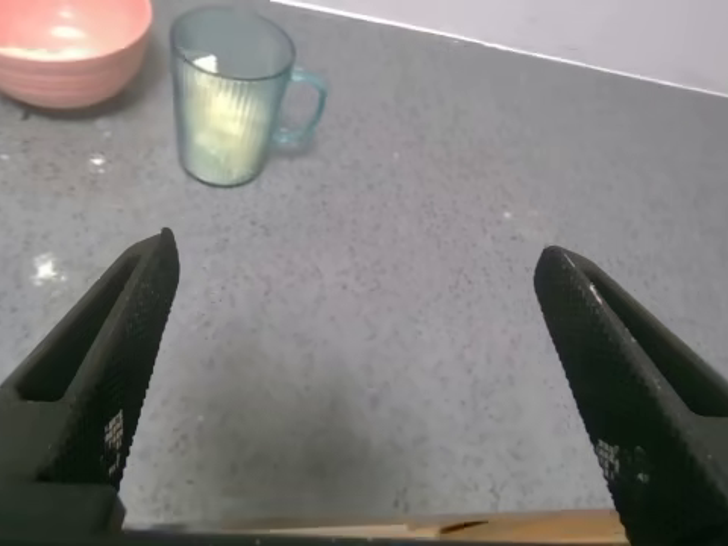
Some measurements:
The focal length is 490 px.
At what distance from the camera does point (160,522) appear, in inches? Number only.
9.9
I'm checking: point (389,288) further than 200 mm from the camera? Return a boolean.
True
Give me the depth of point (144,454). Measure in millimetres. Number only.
266
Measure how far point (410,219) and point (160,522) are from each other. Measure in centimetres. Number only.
30.0
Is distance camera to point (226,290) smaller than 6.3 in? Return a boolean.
False
